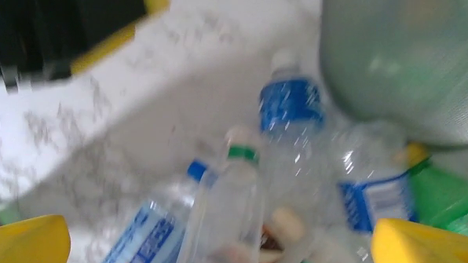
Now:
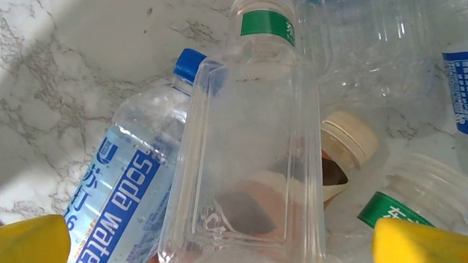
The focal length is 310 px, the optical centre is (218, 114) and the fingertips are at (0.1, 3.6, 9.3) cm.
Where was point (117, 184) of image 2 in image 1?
[144, 241]
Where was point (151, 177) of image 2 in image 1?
[166, 238]
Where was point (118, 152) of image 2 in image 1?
[148, 220]
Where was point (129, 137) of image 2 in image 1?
[156, 211]
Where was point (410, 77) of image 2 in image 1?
[318, 193]
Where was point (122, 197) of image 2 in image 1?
[147, 249]
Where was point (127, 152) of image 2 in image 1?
[153, 221]
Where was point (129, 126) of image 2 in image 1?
[156, 204]
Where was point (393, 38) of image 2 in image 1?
[309, 169]
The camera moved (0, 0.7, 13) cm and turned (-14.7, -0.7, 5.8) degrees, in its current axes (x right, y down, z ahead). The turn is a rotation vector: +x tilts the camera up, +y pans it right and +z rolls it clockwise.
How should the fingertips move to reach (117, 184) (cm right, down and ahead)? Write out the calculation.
Same point in image 1: (144, 241)
Lens distortion: small
Corrected for the turn = (144, 241) rotated by (14.7, 0.7, -5.8) degrees = (161, 161)
Parallax in x = 161 − 117 = 44 px
Pixels from centre = 161 − 218 = -57 px
Depth = (focal length × move right − pixels from centre × move ahead) / parallax = (310 × 0 − (-57) × 13) / 44 = (0 − (-741)) / 44 = 741 / 44 = 16.8 cm
Right of the camera = (x − centre x) × depth / focal length = (117 − 218) × 16.8 / 310 = -5.5 cm
Down from the camera = (y − centre y) × depth / focal length = (184 − 114) × 16.8 / 310 = 3.8 cm
From the fingertips = (right, down, depth) − fingertips = (-5.5, 3.8, 16.8) − (0.1, 3.6, 9.3) = (-5.6, 0.2, 7.5) cm
Between the fingers? no
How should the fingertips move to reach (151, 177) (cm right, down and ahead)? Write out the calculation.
Same point in image 1: (166, 238)
Lens distortion: small
Corrected for the turn = (166, 238) rotated by (14.7, 0.7, -5.8) degrees = (181, 157)
Parallax in x = 181 − 151 = 30 px
Pixels from centre = 181 − 218 = -37 px
Depth = (focal length × move right − pixels from centre × move ahead) / parallax = (310 × 0 − (-37) × 13) / 30 = (0 − (-481)) / 30 = 481 / 30 = 16.0 cm
Right of the camera = (x − centre x) × depth / focal length = (151 − 218) × 16.0 / 310 = -3.5 cm
Down from the camera = (y − centre y) × depth / focal length = (177 − 114) × 16.0 / 310 = 3.3 cm
From the fingertips = (right, down, depth) − fingertips = (-3.5, 3.3, 16.0) − (0.1, 3.6, 9.3) = (-3.6, -0.3, 6.7) cm
Between the fingers? no
